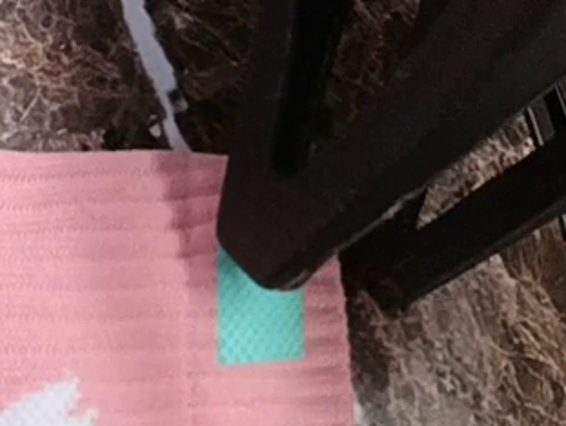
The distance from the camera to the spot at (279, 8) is 8.6 centimetres.
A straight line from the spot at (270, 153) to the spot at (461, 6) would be 3.4 centimetres long.
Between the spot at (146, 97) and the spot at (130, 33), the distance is 1.4 centimetres.
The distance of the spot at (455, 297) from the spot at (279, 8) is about 7.7 centimetres.
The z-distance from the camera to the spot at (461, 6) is 6.5 centimetres.
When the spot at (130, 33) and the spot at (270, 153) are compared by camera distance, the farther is the spot at (130, 33).
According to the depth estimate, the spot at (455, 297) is 13.2 centimetres from the camera.
